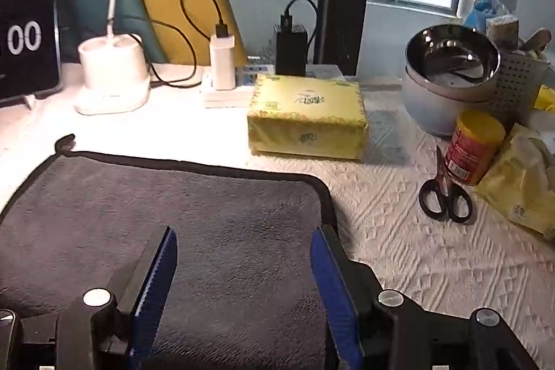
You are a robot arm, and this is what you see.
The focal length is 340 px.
Q1. Which half of a non-mirrored copy of this photo contains the desk lamp, left or right?
A1. left

Q2. Would a small pan to the right move the desk lamp closer to the edge of the picture?
A2. yes

